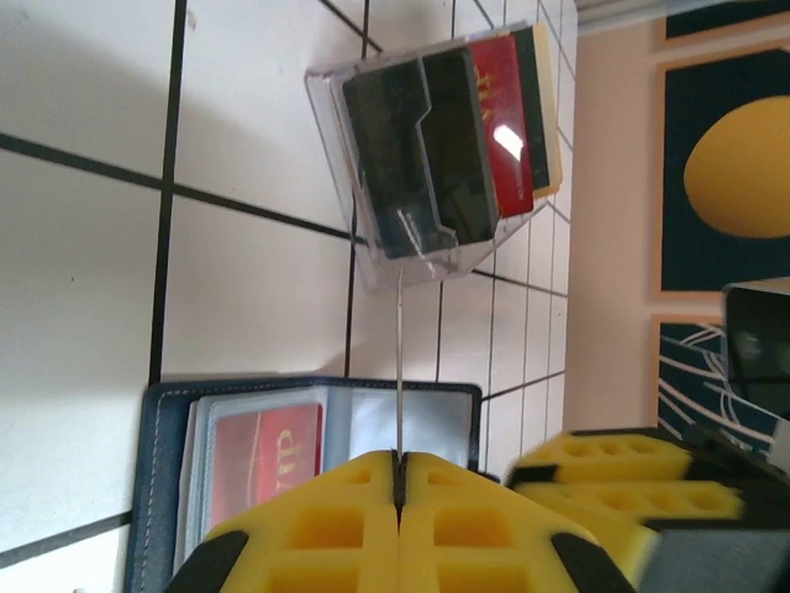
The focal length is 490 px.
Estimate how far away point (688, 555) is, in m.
0.124
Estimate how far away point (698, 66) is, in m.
0.655
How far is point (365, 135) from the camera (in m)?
0.217
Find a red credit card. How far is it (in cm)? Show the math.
Pixel: (495, 56)
Opposite edges: (491, 39), (520, 214)
Apparent size = sqrt((520 - 491)^2 + (214 - 39)^2) = 177 px
True size ≈ 8.8 cm
Depth = focal length * true size / apparent size = 490 * 8.8 / 177 = 24.4 cm
